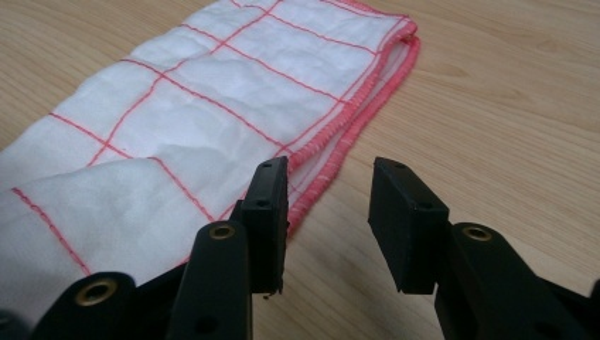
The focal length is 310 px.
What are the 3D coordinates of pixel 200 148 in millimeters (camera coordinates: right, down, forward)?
(-47, -10, 146)

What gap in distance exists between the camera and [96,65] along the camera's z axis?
197 mm

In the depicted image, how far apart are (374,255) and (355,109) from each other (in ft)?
0.251

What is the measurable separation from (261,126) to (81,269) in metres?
0.093

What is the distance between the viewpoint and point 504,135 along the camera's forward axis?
0.548 feet

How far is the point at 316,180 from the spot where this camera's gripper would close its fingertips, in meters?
0.038

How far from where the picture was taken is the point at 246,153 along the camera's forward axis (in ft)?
0.475

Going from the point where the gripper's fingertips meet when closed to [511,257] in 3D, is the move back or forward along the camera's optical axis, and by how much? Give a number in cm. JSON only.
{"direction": "back", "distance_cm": 5.1}

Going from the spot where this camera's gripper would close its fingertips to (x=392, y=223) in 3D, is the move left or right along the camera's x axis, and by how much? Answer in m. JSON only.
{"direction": "right", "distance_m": 0.017}

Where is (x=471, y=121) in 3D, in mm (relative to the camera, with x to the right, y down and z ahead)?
(97, -27, 172)

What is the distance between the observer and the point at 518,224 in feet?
0.459

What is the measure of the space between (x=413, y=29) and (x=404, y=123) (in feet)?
0.230

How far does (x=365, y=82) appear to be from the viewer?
17.3 cm

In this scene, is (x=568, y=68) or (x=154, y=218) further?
(x=568, y=68)

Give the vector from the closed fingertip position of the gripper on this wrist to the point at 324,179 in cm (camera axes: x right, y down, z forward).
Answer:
(0.4, -0.2, 3.8)

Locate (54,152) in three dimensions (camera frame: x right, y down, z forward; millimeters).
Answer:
(-120, -9, 150)

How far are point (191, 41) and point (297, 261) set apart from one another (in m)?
0.145

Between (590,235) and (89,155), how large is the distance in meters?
0.235

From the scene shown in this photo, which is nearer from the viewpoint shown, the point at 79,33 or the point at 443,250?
the point at 443,250

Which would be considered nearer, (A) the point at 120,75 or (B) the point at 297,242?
(B) the point at 297,242

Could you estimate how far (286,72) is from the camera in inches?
6.97

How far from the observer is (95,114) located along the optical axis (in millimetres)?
157

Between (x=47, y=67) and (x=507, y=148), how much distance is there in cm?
28.0

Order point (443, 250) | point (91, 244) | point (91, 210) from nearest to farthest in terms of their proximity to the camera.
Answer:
point (443, 250)
point (91, 244)
point (91, 210)

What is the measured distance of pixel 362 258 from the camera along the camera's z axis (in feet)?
0.433

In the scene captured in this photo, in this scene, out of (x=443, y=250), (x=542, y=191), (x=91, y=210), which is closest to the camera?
(x=443, y=250)

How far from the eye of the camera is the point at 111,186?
129 mm
